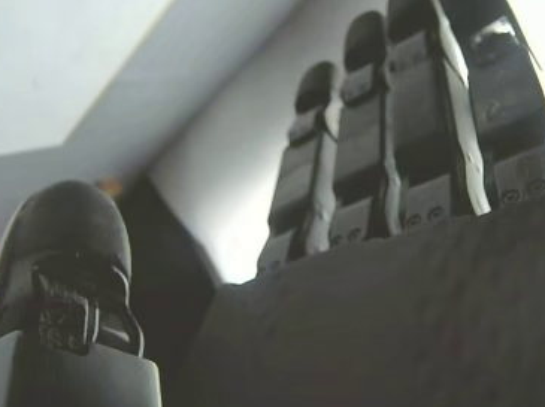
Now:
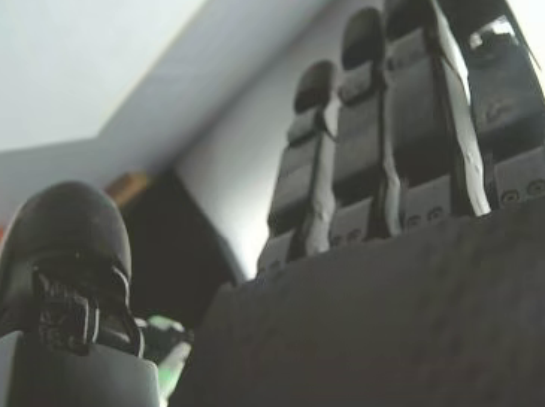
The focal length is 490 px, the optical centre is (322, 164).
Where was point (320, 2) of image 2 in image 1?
[287, 5]
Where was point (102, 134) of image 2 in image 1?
[69, 142]
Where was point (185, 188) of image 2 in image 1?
[160, 194]
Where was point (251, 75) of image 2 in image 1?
[222, 79]
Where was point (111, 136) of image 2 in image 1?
[79, 143]
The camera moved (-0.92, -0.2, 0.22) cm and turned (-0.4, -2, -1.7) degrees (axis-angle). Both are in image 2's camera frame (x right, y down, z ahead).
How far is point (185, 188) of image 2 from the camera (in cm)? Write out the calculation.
In image 1: (160, 194)
Lens distortion: small
With the camera's turn undone = (160, 194) rotated by (0.4, 2, 1.7) degrees = (178, 186)
Shift in x = 178 - 185 = -7 px, too small to triangulate
Depth by eye ≈ 64.9 cm
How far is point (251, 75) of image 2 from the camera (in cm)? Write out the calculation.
In image 1: (222, 79)
Lens distortion: small
With the camera's turn undone = (222, 79) rotated by (0.4, 2, 1.7) degrees = (242, 73)
Shift in x = 242 - 251 = -9 px, too small to triangulate
Depth by eye ≈ 51.0 cm
